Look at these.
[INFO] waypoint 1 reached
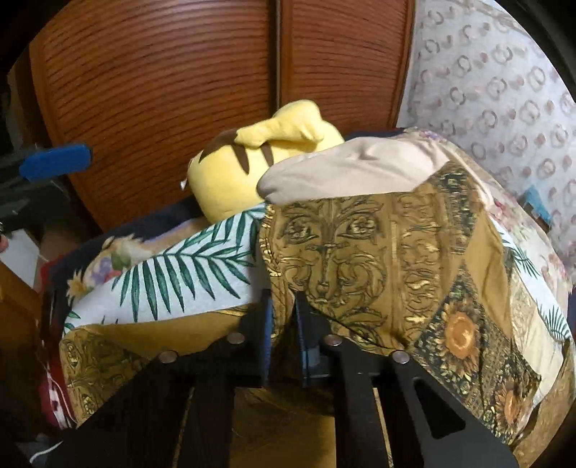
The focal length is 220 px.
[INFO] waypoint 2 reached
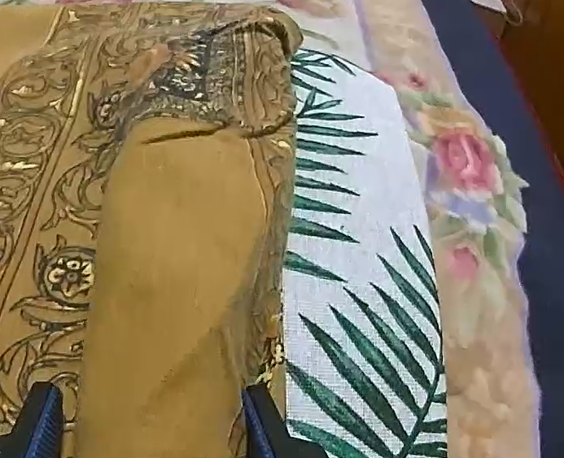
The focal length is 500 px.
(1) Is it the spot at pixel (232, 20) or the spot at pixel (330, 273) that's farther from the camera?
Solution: The spot at pixel (232, 20), it's more distant.
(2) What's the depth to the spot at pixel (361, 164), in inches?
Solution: Its depth is about 8.1 in.
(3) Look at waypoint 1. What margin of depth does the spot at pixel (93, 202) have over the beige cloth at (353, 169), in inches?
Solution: Estimated 11.6 in.
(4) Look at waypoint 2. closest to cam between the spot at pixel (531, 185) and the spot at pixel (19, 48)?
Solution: The nearer one is the spot at pixel (19, 48).
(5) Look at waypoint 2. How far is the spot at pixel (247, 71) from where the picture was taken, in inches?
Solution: Its depth is about 7.0 in.
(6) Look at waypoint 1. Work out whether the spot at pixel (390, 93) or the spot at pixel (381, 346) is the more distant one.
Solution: The farther one is the spot at pixel (390, 93).
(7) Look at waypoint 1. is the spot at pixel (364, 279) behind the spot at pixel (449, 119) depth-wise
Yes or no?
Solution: no
